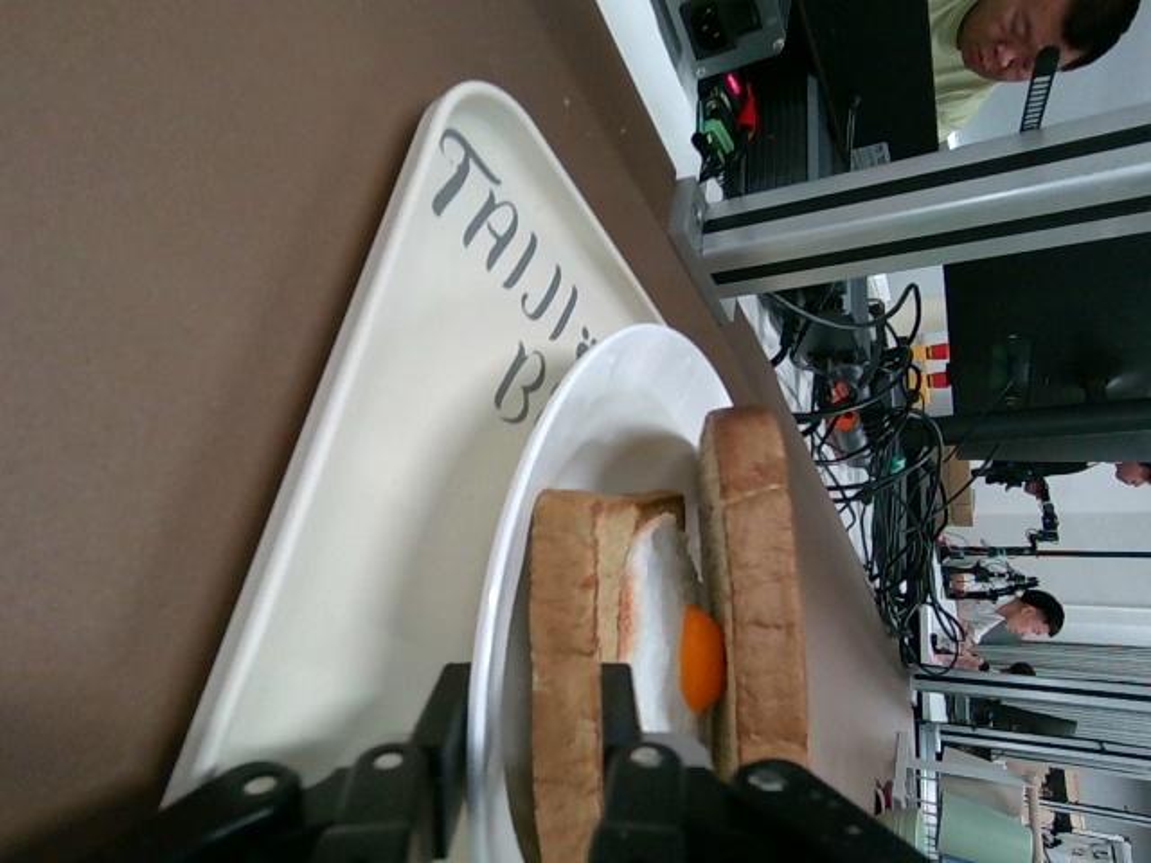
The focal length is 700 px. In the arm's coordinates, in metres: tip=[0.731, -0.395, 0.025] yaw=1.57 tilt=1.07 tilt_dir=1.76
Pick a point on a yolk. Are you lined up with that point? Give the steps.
Yolk: at (702, 657)
Spot straight below the gripper: (494, 695)
Error right in the picture ~ 0.063 m
Error up in the picture ~ -0.001 m
Picture right, in the arm's axes = (cos(yaw), sin(yaw)) = (cos(1.57), sin(1.57)) = (0.001, 1.000)
Picture up, in the arm's axes = (-sin(yaw), cos(yaw)) = (-1.000, 0.001)
Move = error right * picture right + error up * picture up = 0.063 * (0.001, 1.000) + (-0.001) * (-1.000, 0.001) = (0.001, 0.063) m
Target = tip + move = (0.731, -0.395) + (0.001, 0.063) = (0.732, -0.332) m
Length of the move = sqrt(0.001**2 + 0.063**2) = 0.063 m
Lined up (within 0.02 m)? 0.063 >= 0.02, so no
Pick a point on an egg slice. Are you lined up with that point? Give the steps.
Egg slice: at (662, 603)
Spot straight below the gripper: (494, 695)
Error right in the picture ~ 0.054 m
Error up in the picture ~ 0.016 m
Picture right, in the arm's axes = (cos(yaw), sin(yaw)) = (cos(1.57), sin(1.57)) = (0.001, 1.000)
Picture up, in the arm's axes = (-sin(yaw), cos(yaw)) = (-1.000, 0.001)
Move = error right * picture right + error up * picture up = 0.054 * (0.001, 1.000) + 0.016 * (-1.000, 0.001) = (-0.016, 0.054) m
Target = tip + move = (0.731, -0.395) + (-0.016, 0.054) = (0.715, -0.341) m
Length of the move = sqrt((-0.016)**2 + 0.054**2) = 0.056 m
Lined up (within 0.02 m)? 0.056 >= 0.02, so no
